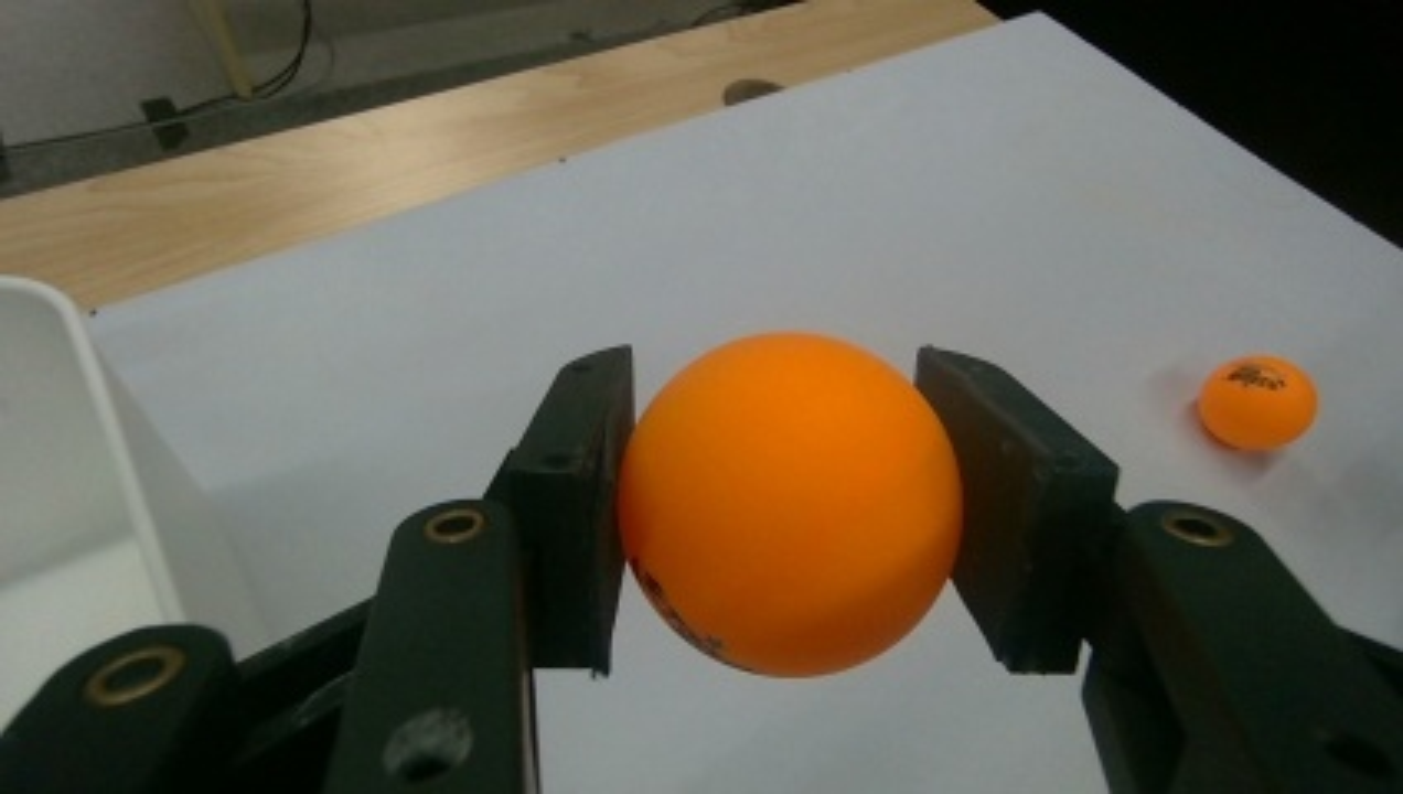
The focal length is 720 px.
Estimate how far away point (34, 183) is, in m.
1.199
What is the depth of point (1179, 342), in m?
0.348
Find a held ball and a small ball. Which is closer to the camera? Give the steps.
Held ball: pixel (792, 501), depth ≈ 8.0 cm
Small ball: pixel (1259, 401), depth ≈ 28.9 cm
Depths: 8.0 < 28.9
Answer: held ball
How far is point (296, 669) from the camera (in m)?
0.066
